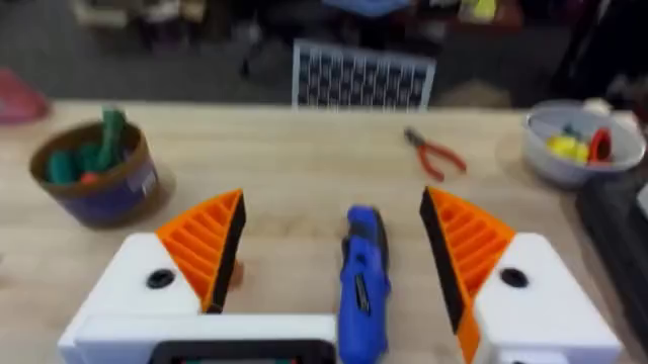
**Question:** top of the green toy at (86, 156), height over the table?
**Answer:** 76 millimetres

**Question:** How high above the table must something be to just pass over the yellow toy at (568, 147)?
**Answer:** 64 millimetres

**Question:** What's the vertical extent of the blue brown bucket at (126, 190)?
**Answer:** 98 millimetres

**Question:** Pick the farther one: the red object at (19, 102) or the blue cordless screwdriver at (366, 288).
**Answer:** the red object

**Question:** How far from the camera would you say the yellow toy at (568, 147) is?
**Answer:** 522 millimetres

